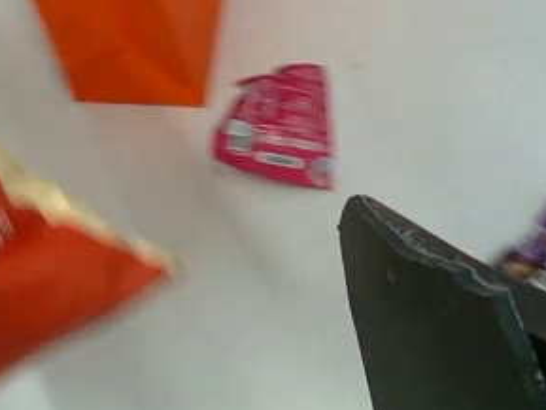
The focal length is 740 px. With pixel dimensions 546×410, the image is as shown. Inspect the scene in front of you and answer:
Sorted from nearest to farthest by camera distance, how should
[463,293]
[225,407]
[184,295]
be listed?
[463,293] → [225,407] → [184,295]

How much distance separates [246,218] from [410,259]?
0.422m

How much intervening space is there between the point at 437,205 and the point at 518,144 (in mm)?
77

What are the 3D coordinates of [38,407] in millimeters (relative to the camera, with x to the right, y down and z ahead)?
(-154, 133, 483)

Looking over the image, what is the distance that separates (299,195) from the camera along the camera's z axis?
54.3cm

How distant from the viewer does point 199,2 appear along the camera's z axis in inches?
21.83

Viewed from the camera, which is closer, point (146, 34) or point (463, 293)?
point (463, 293)

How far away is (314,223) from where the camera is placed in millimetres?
533

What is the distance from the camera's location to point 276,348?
19.51 inches

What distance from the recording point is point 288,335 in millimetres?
500

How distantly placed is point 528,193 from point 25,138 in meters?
0.376

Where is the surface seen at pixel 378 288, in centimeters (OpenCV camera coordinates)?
(1.8, 1.4, 13.3)

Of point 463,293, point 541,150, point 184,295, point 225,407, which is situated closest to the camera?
point 463,293

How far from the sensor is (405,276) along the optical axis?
12.0 cm

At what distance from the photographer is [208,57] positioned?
58.4 cm

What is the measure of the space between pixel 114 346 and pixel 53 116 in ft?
0.657

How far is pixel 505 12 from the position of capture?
0.605 metres

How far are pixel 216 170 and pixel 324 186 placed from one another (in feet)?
0.262

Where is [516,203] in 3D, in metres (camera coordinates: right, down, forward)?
(0.163, -0.003, 0.534)

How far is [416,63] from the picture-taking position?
1.928 ft

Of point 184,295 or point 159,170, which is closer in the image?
point 184,295

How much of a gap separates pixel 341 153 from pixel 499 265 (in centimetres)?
13.1
